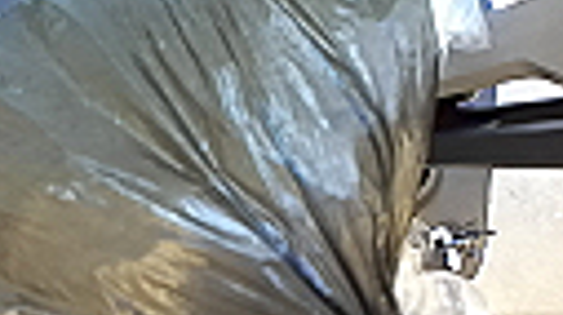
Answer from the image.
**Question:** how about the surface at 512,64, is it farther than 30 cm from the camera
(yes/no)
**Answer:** no

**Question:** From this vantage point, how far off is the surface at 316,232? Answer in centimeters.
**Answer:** 11.9

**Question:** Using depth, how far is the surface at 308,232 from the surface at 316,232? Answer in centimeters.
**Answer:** 0.3

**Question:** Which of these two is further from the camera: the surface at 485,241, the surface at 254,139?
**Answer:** surface at 485,241

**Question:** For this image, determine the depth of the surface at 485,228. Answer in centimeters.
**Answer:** 53.4

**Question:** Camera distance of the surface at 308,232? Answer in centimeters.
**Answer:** 11.9

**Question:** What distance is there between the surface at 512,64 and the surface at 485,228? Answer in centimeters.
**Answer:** 41.0

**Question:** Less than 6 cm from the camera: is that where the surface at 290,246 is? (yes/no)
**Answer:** no

